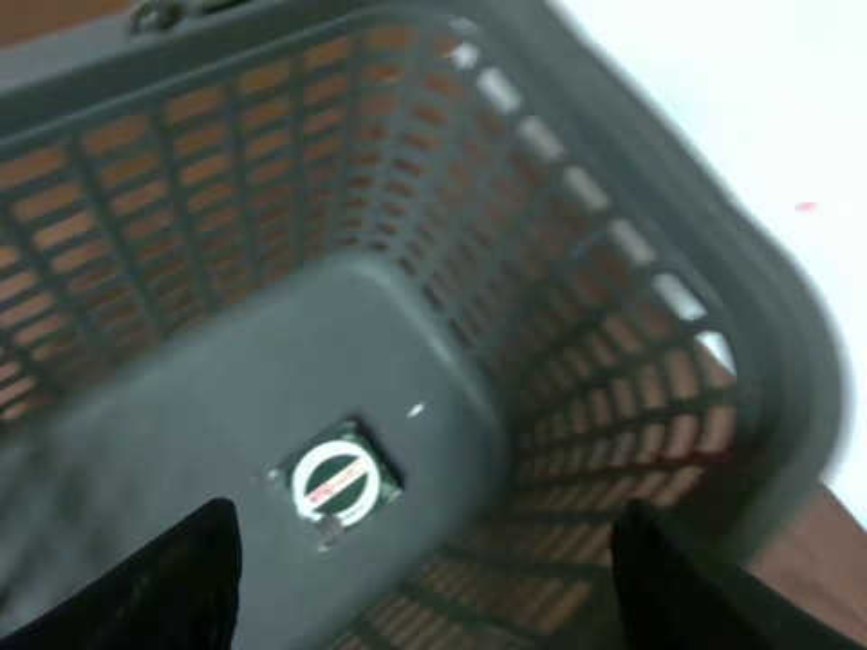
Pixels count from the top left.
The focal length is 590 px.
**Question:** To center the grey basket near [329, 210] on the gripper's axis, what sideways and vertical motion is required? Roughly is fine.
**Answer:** 7 cm to the left, 4 cm down

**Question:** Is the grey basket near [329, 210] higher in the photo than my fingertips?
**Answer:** yes

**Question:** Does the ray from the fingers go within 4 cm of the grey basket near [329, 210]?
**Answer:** no

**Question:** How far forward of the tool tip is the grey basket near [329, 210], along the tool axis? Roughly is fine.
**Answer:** roughly 33 cm

